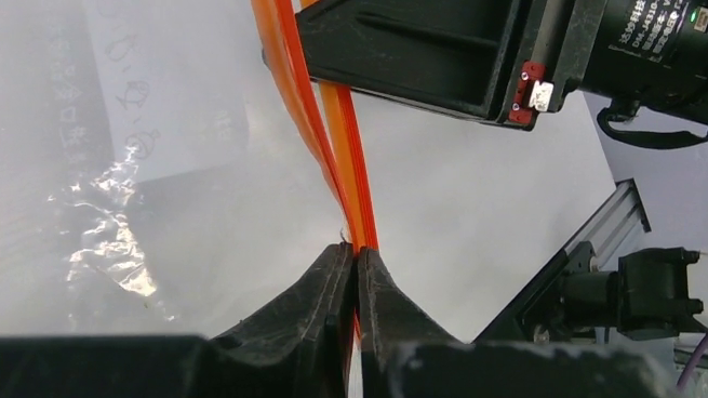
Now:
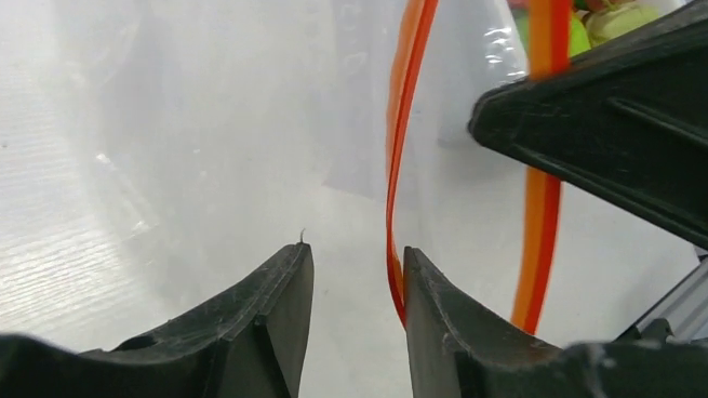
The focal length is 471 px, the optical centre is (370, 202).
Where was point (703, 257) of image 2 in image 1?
[618, 184]
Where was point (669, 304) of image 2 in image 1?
[591, 228]
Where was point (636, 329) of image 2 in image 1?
[564, 252]
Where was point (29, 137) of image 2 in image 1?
out of view
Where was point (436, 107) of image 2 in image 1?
hidden
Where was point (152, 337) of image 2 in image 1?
on the gripper
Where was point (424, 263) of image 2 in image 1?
on the gripper
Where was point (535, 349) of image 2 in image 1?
on the gripper
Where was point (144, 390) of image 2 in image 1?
on the gripper
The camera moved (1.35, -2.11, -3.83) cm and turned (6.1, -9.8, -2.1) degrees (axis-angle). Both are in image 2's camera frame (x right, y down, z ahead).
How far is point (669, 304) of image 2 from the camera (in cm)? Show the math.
Same point in image 1: (591, 228)
Lens distortion: small
With the camera's turn undone = (591, 228) rotated by (-6.1, 9.8, 2.1) degrees = (701, 295)
Shift in x = 701 − 669 = 32 px
Pixels from centre = 701 − 370 = 331 px
Depth = (focal length × move right − pixels from centre × move ahead) / shift = (471 × 1.35 − 331 × (-3.83)) / 32 = (635.85 − (-1267.73)) / 32 = 1903.58 / 32 = 59.5 cm
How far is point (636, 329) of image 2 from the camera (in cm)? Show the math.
Same point in image 1: (564, 252)
Lens distortion: small
With the camera's turn undone = (564, 252) rotated by (-6.1, 9.8, 2.1) degrees = (668, 320)
Shift in x = 668 − 636 = 32 px
Pixels from centre = 668 − 370 = 298 px
Depth = (focal length × move right − pixels from centre × move ahead) / shift = (471 × 1.35 − 298 × (-3.83)) / 32 = (635.85 − (-1141.34)) / 32 = 1777.19 / 32 = 55.5 cm
